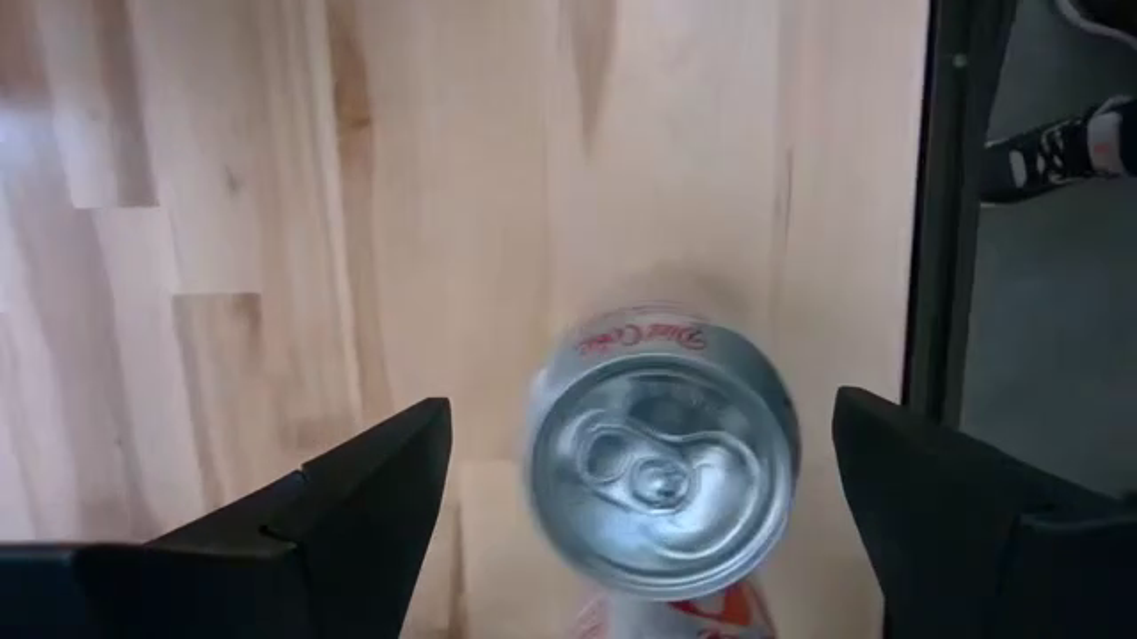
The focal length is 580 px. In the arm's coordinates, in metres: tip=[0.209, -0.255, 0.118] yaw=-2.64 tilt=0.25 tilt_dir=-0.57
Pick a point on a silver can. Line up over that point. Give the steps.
Silver can: pixel (661, 455)
Where the gripper would land: (627, 400)
Offset right in the image ≈ 0.007 m
Offset up in the image ≈ -0.012 m
Image right, in the arm's axes = (cos(yaw), sin(yaw)) = (cos(-2.64), sin(-2.64)) = (-0.877, -0.481)
Image up, in the arm's axes = (-sin(yaw), cos(yaw)) = (0.481, -0.877)
Move = offset right × image right + offset up × image up = 0.007 × (-0.877, -0.481) + (-0.012) × (0.481, -0.877) = (-0.012, 0.007) m
New position = tip + move = (0.209, -0.255) + (-0.012, 0.007) = (0.197, -0.248) m
Length of the move = √((-0.012)² + 0.007²) = 0.014 m
Lined up before moving (within 0.02 m)? 0.014 < 0.02, so yes
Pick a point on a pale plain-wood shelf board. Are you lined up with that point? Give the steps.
Pale plain-wood shelf board: pixel (338, 189)
Where the gripper would land: (627, 400)
Offset right in the image ≈ -0.127 m
Offset up in the image ≈ 0.059 m
Image right, in the arm's axes = (cos(yaw), sin(yaw)) = (cos(-2.64), sin(-2.64)) = (-0.877, -0.481)
Image up, in the arm's axes = (-sin(yaw), cos(yaw)) = (0.481, -0.877)
Move = offset right × image right + offset up × image up = -0.127 × (-0.877, -0.481) + 0.059 × (0.481, -0.877) = (0.140, 0.009) m
New position = tip + move = (0.209, -0.255) + (0.140, 0.009) = (0.349, -0.246) m
Length of the move = √(0.140² + 0.009²) = 0.140 m
Lined up (within 0.02 m)? 0.140 ≥ 0.02, so no
